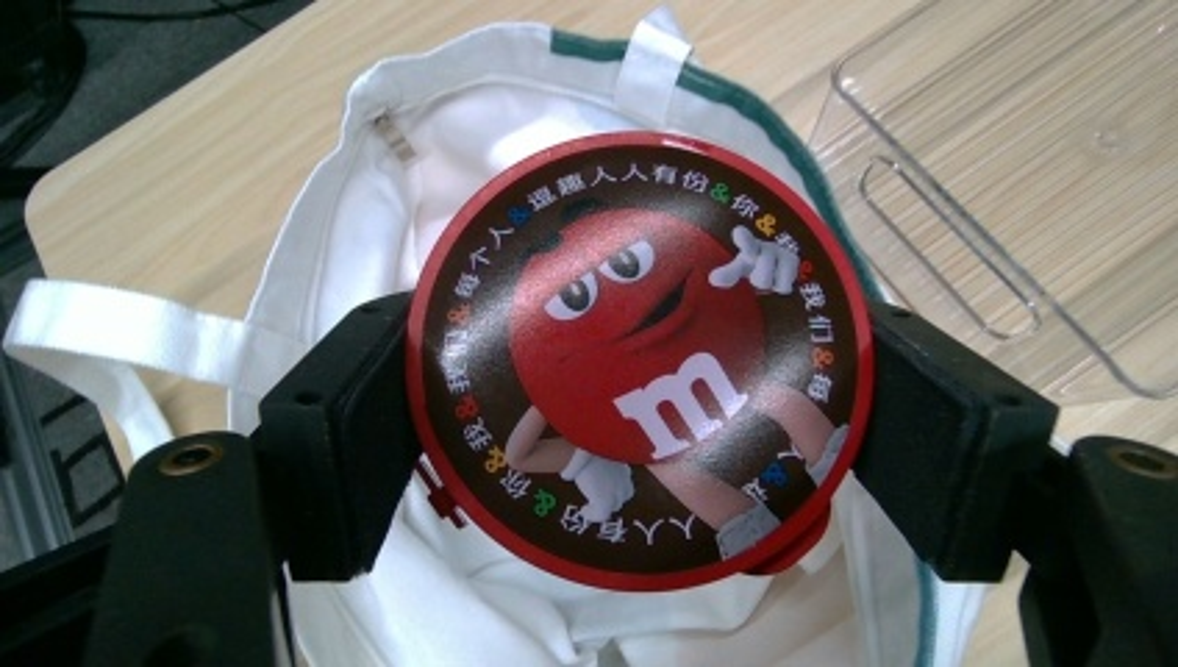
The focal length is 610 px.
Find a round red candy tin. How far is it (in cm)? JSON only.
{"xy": [640, 334], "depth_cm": 7.1}
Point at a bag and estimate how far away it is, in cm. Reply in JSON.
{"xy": [526, 87], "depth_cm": 26.3}
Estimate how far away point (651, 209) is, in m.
0.073
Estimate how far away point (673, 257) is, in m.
0.072
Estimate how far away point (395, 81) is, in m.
0.237
